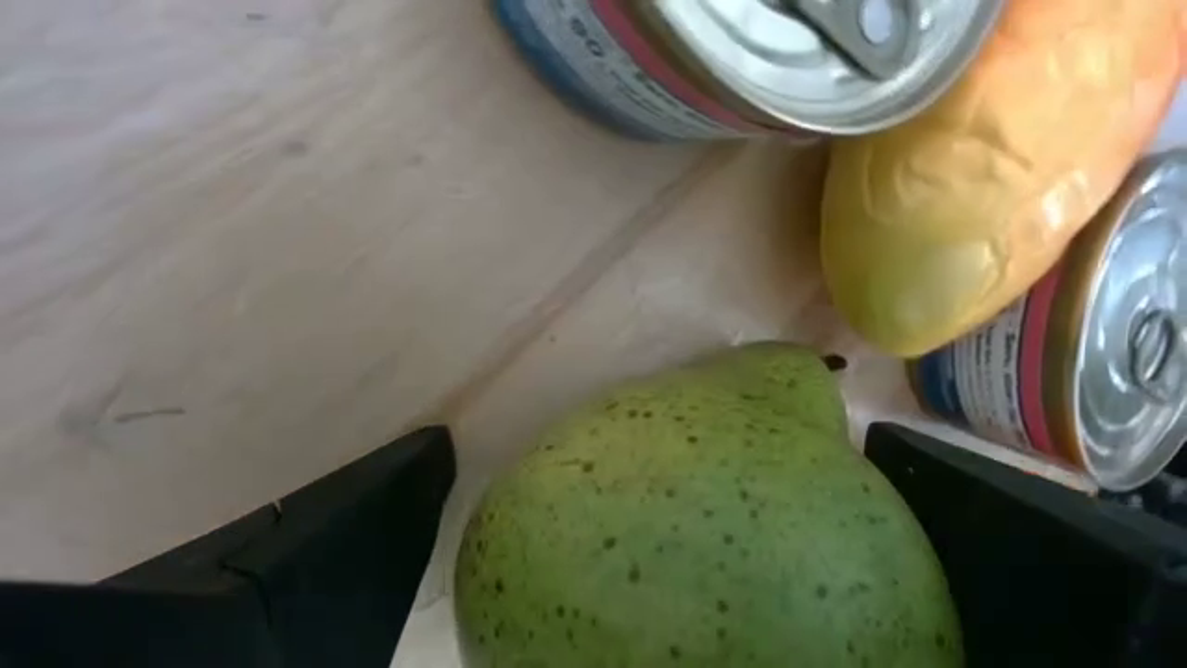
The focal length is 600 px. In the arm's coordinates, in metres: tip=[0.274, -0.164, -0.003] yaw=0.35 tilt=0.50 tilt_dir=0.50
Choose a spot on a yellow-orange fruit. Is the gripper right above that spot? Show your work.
Yellow-orange fruit: at (993, 186)
Where the gripper would land: (653, 445)
Gap right in the picture ≈ 0.055 m
Gap up in the picture ≈ 0.045 m
Picture right, in the arm's axes = (cos(yaw), sin(yaw)) = (cos(0.35), sin(0.35)) = (0.939, 0.343)
Picture up, in the arm's axes = (-sin(yaw), cos(yaw)) = (-0.343, 0.939)
Move = gap right × picture right + gap up × picture up = 0.055 × (0.939, 0.343) + 0.045 × (-0.343, 0.939) = (0.036, 0.061) m
Goal = tip + move = (0.274, -0.164) + (0.036, 0.061) = (0.310, -0.103) m
Distance to move = √(0.036² + 0.061²) = 0.071 m
Lined up (within 0.02 m)? 0.071 ≥ 0.02, so no
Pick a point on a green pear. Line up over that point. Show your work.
Green pear: at (696, 511)
Where the gripper would land: (653, 445)
Gap right in the picture ≈ -0.017 m, after correcting for the viewing angle (in raw pixels, the point is right of the landing spot)
Gap up in the picture ≈ 0.011 m, after correcting for the viewing angle (in raw pixels, the point is below the landing spot)
Picture right, in the arm's axes = (cos(yaw), sin(yaw)) = (cos(0.35), sin(0.35)) = (0.939, 0.343)
Picture up, in the arm's axes = (-sin(yaw), cos(yaw)) = (-0.343, 0.939)
Move = gap right × picture right + gap up × picture up = -0.017 × (0.939, 0.343) + 0.011 × (-0.343, 0.939) = (-0.020, 0.004) m
Goal = tip + move = (0.274, -0.164) + (-0.020, 0.004) = (0.254, -0.160) m
Distance to move = √((-0.020)² + 0.004²) = 0.02040 m
Lined up already (within 0.02 m)? 0.02040 ≥ 0.02, so no
